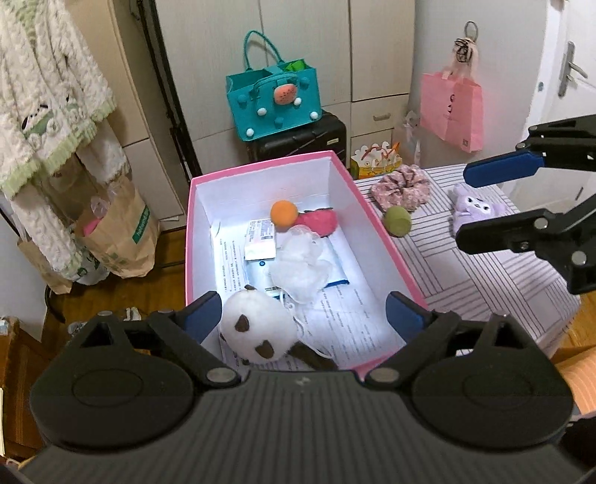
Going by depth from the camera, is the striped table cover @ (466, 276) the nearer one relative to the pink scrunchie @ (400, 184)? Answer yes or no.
Yes

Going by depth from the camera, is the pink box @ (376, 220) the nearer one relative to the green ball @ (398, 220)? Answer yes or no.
Yes

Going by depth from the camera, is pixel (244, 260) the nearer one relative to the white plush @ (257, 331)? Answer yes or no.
No

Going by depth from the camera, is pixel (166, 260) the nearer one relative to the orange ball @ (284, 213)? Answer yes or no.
No

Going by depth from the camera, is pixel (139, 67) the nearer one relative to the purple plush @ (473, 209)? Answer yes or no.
No

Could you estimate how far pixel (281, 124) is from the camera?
Approximately 882 millimetres

